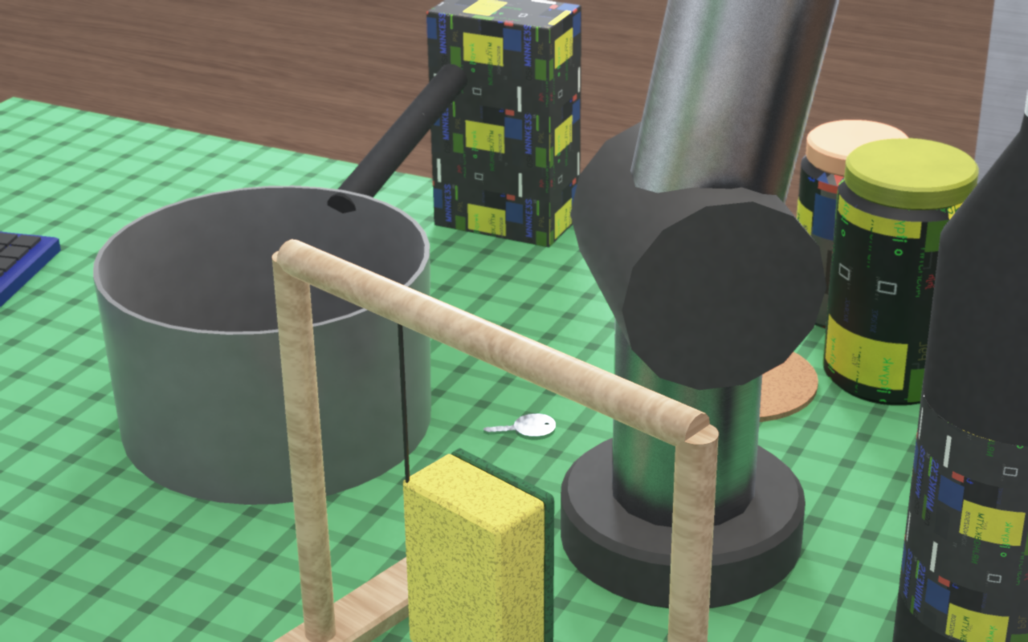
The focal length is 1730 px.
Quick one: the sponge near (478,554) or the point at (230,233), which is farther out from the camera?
The point at (230,233) lies farther out.
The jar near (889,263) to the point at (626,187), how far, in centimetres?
About 25.0 cm apart.
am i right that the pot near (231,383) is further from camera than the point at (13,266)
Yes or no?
No
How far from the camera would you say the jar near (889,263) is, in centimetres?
The depth is 104.3 cm.
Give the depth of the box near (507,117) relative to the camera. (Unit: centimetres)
The camera is 126.3 cm from the box near (507,117).
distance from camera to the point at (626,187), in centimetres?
Close to 86.4 cm.
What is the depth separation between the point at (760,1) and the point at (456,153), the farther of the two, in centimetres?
By about 50.9 cm.
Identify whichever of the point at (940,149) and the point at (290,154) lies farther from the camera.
Farther: the point at (290,154)
